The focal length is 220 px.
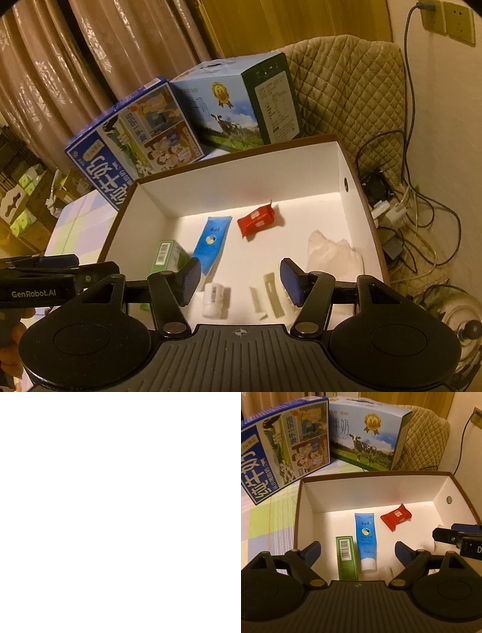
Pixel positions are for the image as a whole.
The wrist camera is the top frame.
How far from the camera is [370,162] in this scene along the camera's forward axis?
638 millimetres

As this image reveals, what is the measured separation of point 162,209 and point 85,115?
1431mm

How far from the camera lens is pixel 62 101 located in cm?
111.0

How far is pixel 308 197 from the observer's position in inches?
14.67

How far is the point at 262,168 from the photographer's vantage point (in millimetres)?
333

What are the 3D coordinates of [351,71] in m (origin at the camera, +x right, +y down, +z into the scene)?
(0.292, -0.358, 0.462)

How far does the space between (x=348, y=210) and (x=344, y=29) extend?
0.51 meters

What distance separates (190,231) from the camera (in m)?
0.41

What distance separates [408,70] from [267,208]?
0.60 m

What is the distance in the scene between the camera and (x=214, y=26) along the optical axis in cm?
40.8

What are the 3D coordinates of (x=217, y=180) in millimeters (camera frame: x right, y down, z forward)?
(-36, -44, 360)

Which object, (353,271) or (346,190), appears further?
(346,190)

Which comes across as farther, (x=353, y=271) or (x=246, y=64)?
(x=246, y=64)

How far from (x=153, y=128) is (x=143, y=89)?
0.10 meters

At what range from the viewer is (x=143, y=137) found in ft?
1.51

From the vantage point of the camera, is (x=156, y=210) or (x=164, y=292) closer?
(x=164, y=292)

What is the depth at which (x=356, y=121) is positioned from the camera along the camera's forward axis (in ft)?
1.81
